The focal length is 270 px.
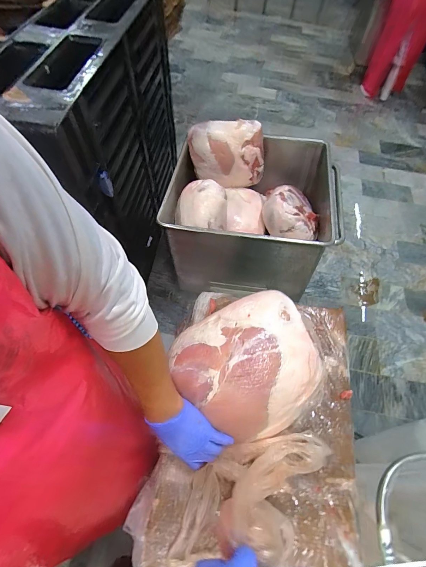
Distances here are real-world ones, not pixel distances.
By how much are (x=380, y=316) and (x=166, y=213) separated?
125.1 cm

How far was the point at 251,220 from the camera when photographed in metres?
1.257

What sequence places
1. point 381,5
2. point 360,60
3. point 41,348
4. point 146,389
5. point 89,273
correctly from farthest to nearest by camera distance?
point 360,60 → point 381,5 → point 146,389 → point 89,273 → point 41,348

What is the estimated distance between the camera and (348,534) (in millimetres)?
460

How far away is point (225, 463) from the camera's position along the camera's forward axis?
0.505 meters

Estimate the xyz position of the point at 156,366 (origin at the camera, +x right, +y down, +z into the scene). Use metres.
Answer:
(-0.082, 0.124, 0.403)

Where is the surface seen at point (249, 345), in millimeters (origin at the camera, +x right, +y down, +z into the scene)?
(66, 112, 479)

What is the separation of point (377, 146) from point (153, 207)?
170.6cm

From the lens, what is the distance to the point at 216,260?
1.126 metres

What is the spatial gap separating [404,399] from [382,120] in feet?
6.722

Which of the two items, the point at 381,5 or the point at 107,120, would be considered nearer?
the point at 107,120

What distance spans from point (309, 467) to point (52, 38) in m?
1.475

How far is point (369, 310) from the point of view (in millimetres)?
1490

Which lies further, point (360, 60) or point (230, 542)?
point (360, 60)

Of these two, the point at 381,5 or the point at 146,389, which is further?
the point at 381,5

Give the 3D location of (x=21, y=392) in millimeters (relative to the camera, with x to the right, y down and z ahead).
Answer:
(-137, 80, 199)

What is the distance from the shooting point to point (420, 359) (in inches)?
52.38

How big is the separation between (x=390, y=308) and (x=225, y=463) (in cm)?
139.5

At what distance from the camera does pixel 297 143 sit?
123.5 centimetres

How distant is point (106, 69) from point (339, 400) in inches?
55.67

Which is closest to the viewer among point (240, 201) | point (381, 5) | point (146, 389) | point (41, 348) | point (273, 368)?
point (41, 348)

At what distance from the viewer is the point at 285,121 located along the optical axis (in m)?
2.415

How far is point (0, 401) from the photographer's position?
17.7cm
